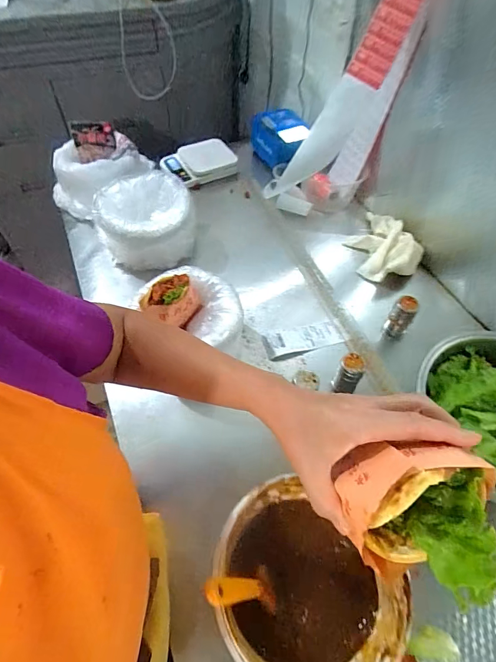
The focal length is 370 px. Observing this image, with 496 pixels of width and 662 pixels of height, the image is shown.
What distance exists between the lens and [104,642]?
0.808ft

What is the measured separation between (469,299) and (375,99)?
452 millimetres

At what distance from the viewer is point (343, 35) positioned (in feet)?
2.93

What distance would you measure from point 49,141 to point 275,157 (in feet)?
2.34

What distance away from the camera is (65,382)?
11.43 inches

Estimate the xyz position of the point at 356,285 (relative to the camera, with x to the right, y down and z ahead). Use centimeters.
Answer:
(24.0, -10.1, 83.2)

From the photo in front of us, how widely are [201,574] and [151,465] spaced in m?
0.17

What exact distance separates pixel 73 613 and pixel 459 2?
0.87 m

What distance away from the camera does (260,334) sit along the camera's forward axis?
70.3cm

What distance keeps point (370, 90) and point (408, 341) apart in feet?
1.71

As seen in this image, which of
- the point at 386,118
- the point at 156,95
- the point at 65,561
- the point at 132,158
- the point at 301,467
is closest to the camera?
the point at 65,561

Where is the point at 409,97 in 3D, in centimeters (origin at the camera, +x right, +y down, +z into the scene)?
(32.0, -46.3, 74.7)

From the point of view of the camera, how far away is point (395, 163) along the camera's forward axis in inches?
33.69

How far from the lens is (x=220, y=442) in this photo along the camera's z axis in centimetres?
59.7

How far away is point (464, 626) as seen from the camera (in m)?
0.46

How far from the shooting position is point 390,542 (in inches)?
9.99

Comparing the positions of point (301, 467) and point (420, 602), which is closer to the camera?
point (301, 467)

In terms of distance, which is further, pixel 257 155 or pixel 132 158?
pixel 257 155

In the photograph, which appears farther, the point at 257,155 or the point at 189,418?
the point at 257,155

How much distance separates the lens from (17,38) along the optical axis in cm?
103.8

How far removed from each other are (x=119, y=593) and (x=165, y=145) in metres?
1.39

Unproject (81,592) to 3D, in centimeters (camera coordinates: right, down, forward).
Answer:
(-10.3, 16.2, 23.0)

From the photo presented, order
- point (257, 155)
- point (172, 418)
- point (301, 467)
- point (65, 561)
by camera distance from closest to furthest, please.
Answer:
point (65, 561) → point (301, 467) → point (172, 418) → point (257, 155)
